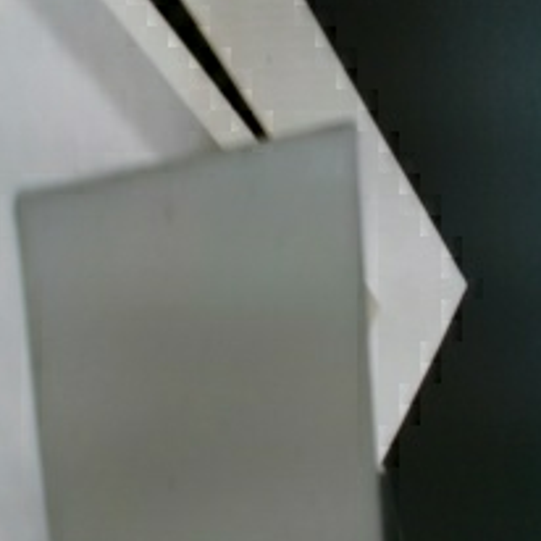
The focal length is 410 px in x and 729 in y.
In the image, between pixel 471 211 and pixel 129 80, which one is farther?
pixel 471 211

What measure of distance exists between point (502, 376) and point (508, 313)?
1.4 cm

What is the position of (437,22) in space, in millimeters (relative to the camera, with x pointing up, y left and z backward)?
(47, -56, -140)

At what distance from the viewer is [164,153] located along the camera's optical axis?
5.23 inches

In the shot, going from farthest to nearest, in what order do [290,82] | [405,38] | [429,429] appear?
[429,429], [405,38], [290,82]

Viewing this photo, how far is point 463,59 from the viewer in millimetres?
143

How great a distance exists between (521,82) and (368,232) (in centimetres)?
7.5

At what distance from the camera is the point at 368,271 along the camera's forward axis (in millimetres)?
119

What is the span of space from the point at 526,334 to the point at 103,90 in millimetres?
160

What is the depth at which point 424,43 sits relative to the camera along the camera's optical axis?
140 mm

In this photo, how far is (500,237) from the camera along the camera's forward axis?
0.15 m

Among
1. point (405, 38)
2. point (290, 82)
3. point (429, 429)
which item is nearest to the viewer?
point (290, 82)

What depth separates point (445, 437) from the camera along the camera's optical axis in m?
0.16

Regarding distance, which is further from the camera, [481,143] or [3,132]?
[481,143]

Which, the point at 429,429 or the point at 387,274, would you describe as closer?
the point at 387,274

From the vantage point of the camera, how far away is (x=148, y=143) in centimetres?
13.2

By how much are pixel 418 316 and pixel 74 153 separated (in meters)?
0.11

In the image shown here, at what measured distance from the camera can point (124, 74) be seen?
5.05 inches

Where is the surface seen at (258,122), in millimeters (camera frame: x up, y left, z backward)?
(23, 3, -116)

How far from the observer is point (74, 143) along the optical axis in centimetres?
12.9

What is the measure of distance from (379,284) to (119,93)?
85 mm

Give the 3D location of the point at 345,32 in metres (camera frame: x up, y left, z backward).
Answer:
(0.044, -0.025, -0.136)

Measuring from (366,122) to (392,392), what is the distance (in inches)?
1.82
